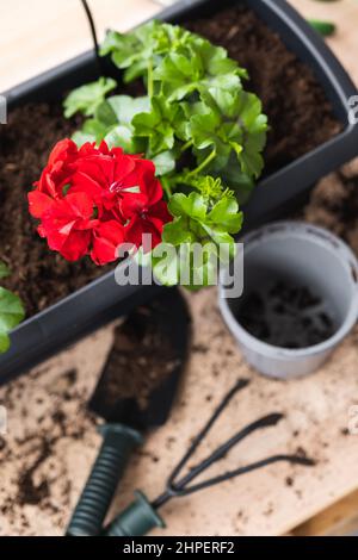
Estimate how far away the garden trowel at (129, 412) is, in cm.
83.5
